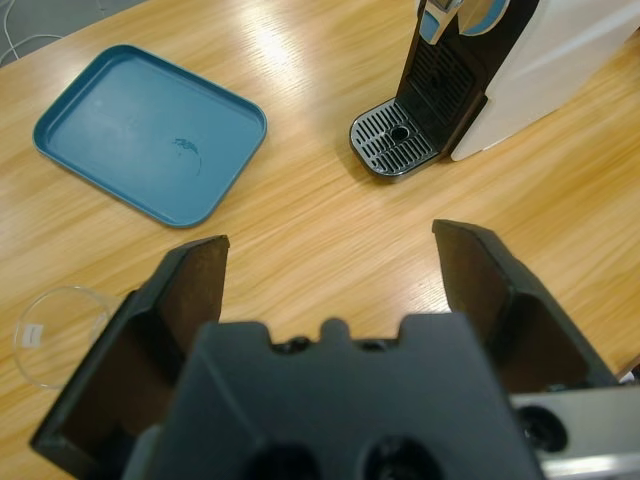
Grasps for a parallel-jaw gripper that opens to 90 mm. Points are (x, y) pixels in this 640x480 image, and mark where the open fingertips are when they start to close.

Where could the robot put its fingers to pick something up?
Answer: [[98, 198], [113, 179]]

